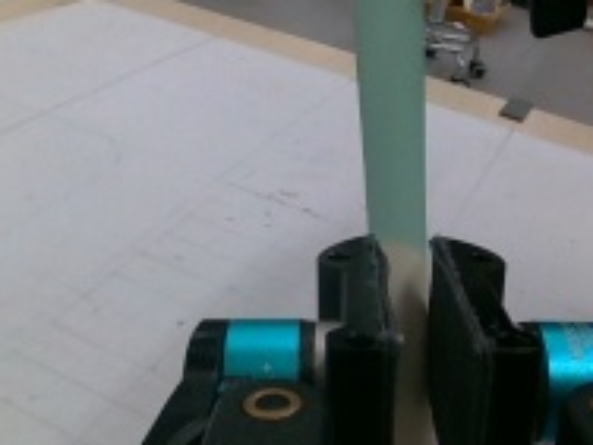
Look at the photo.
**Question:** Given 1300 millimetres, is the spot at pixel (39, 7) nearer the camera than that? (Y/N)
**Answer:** Y

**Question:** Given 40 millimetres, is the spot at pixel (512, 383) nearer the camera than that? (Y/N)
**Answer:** N

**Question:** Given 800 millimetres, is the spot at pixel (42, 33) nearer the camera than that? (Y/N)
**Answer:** Y

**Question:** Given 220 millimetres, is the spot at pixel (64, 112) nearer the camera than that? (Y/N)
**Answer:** N

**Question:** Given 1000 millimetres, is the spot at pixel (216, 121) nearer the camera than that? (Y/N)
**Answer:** Y

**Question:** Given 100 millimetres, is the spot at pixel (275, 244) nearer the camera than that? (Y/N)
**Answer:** N

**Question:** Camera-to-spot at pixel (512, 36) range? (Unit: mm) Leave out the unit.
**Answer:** 2989

